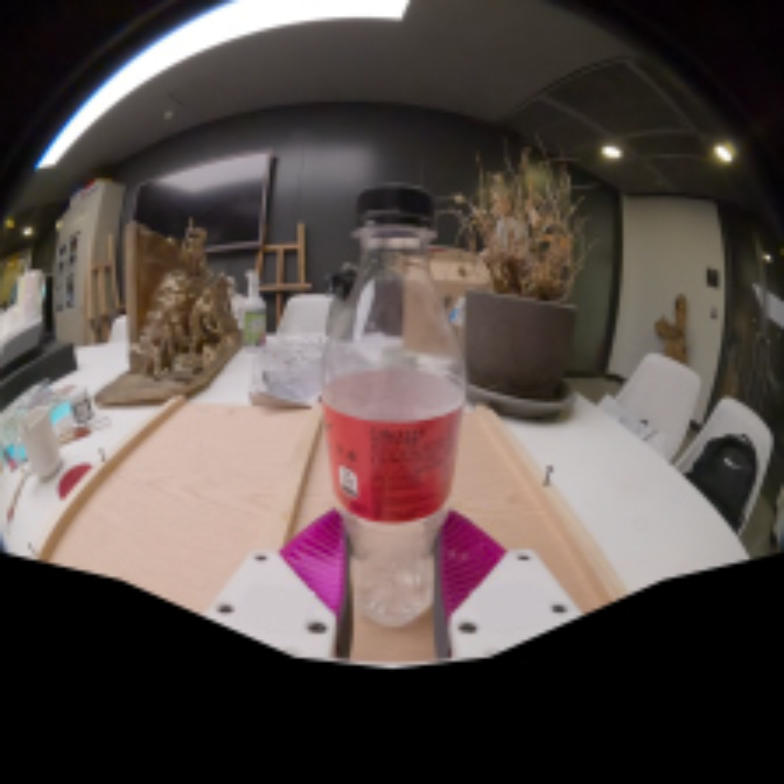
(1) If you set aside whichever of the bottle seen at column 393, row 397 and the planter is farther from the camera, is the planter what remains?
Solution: no
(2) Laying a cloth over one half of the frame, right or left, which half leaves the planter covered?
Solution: right
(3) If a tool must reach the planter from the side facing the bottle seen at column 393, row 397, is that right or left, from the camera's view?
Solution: left
